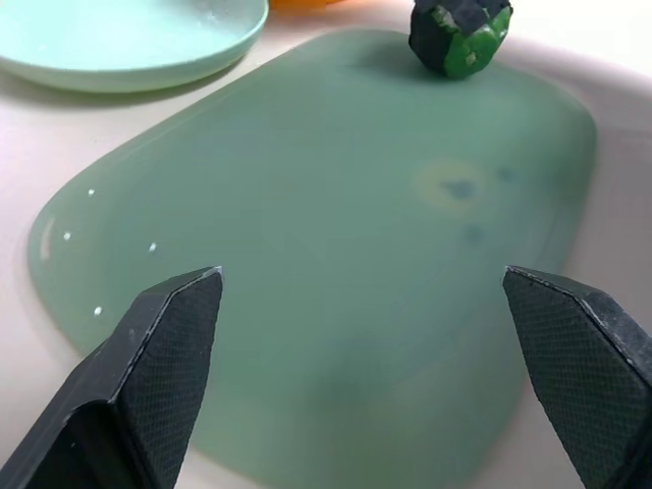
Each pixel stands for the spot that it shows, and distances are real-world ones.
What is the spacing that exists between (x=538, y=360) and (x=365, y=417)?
5.7cm

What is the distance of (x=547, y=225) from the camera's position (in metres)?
0.187

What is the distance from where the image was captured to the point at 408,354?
0.450 ft

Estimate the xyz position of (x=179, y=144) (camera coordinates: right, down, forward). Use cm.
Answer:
(-7.6, -5.3, 20.8)

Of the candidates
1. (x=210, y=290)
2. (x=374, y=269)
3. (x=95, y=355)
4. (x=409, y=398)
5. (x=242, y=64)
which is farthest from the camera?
(x=242, y=64)

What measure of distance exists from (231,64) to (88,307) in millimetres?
191

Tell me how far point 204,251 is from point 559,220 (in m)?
0.164

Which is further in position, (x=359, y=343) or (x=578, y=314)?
(x=359, y=343)

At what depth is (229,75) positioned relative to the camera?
0.260 meters

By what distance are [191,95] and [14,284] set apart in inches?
5.77

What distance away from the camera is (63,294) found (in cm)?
14.7

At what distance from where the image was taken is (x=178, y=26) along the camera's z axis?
0.295 m

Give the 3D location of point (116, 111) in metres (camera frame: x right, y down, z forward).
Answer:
(-0.119, -0.077, 0.226)

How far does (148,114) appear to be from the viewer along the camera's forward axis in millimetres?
226

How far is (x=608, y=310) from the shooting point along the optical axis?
7.0 centimetres

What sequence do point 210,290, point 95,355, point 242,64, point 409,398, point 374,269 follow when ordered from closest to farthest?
point 95,355
point 210,290
point 409,398
point 374,269
point 242,64

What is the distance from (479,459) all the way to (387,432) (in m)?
0.027

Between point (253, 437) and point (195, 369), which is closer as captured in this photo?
point (195, 369)

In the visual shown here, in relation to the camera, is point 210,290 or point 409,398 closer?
point 210,290

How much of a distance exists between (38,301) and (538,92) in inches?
12.11

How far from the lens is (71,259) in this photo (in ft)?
0.514

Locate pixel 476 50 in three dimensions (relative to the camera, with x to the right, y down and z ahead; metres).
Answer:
(0.097, -0.126, 0.256)

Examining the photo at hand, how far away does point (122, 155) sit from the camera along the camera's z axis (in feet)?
0.652
